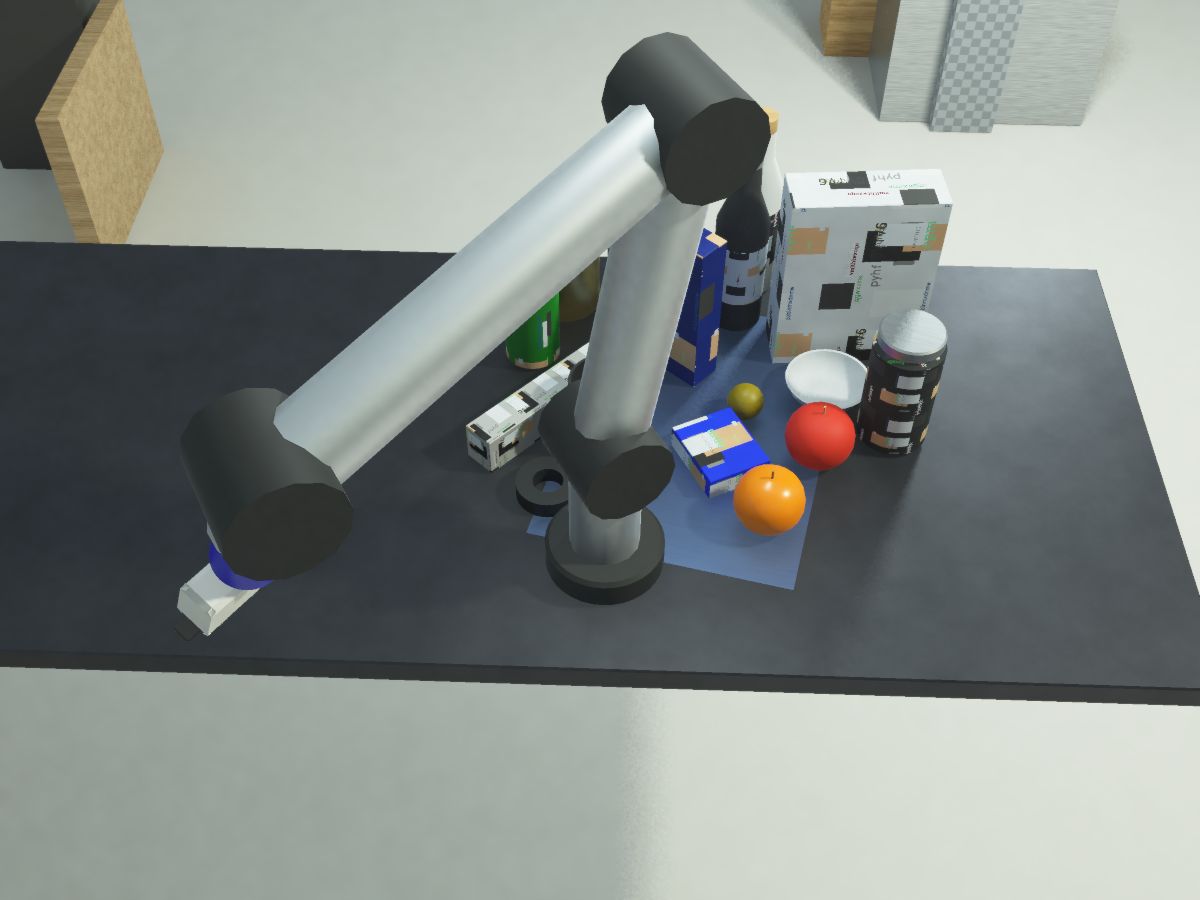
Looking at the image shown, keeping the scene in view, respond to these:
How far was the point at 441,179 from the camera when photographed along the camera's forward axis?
10.330 feet

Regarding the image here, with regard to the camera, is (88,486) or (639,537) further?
(88,486)

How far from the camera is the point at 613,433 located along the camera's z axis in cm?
119.7

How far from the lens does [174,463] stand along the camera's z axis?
4.790 ft

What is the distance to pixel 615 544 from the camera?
4.280 feet

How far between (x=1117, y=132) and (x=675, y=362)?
218.9 cm

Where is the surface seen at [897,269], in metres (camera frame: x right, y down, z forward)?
(0.317, -0.192, 1.471)

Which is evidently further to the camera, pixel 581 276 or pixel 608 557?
pixel 581 276

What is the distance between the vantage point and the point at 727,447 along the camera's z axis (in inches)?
56.74

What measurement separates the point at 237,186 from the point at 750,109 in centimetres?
236.0

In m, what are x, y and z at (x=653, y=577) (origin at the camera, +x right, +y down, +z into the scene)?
(0.052, 0.124, 1.340)

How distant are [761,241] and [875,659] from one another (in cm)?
48.3

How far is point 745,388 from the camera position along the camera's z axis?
1.482 meters

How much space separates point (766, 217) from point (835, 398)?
212 millimetres

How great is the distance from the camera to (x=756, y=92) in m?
3.390

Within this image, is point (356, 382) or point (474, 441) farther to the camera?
point (474, 441)

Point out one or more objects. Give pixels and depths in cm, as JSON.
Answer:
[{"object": "bottle", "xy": [744, 253], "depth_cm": 151.6}]

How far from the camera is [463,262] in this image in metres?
0.957
